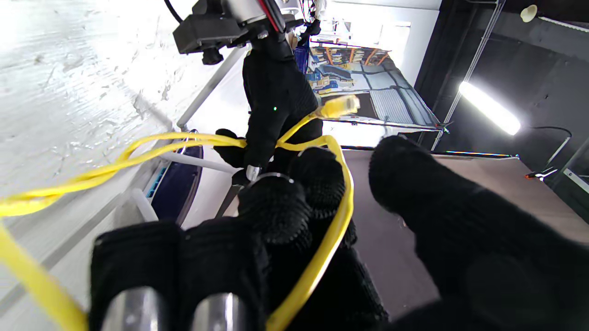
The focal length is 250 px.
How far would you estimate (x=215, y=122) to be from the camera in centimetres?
60.6

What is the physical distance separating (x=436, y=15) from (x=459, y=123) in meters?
1.470

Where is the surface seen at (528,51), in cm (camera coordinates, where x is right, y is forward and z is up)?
(242.0, 251.1, 117.5)

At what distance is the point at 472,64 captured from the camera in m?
3.220

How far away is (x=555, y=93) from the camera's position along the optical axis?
2309 mm

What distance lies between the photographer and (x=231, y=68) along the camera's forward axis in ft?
2.027

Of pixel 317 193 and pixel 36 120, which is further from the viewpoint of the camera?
pixel 36 120

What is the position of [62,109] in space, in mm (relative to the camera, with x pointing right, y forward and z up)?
(-216, 234, 54)

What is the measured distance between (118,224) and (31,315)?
0.120 metres

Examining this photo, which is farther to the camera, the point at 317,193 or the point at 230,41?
the point at 230,41

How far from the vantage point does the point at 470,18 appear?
317.7 cm

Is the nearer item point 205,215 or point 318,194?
point 318,194

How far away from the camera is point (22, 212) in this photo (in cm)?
20.5

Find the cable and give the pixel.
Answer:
(333,230)

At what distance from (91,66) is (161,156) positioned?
0.145 m

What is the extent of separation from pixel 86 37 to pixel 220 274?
310 mm

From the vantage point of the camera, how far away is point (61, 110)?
0.768 feet

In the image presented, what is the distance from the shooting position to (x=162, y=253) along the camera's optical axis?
0.066m
